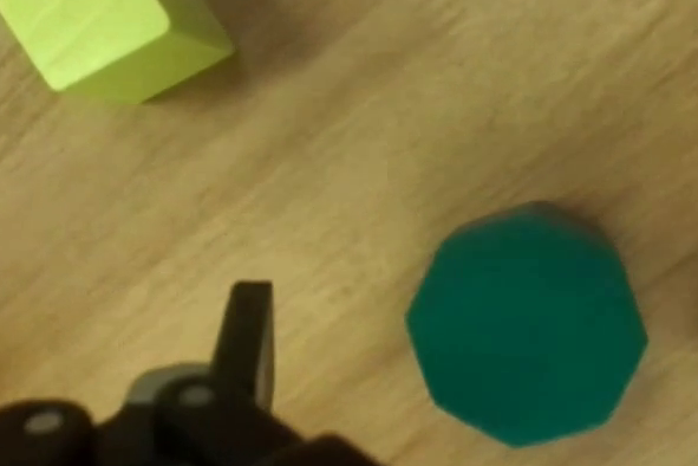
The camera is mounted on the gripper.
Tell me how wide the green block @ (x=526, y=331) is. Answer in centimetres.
~3.7 cm.
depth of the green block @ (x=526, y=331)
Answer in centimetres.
~14.0 cm.
